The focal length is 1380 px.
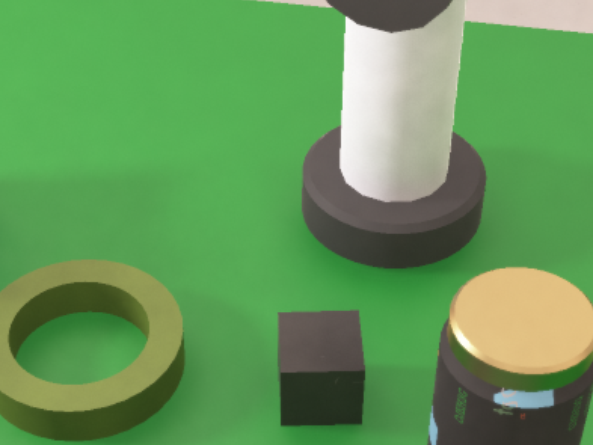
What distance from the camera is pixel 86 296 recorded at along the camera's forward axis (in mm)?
769

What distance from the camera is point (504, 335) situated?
58.2cm

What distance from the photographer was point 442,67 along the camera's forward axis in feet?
2.429

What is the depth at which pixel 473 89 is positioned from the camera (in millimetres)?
932

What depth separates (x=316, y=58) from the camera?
0.959 metres

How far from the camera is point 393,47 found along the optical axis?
0.725 m

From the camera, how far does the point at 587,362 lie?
582mm

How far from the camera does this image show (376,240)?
787mm

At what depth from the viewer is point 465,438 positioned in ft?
1.987
